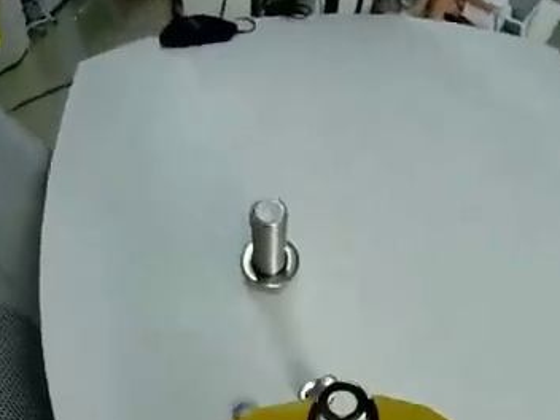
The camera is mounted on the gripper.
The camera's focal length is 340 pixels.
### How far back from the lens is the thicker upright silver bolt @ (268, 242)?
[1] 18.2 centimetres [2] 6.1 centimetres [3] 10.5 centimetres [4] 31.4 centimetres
1

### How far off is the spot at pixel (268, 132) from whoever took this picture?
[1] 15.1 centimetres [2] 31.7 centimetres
2

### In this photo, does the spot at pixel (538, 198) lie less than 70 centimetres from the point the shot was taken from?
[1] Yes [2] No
1

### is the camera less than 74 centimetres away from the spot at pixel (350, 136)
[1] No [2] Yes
2

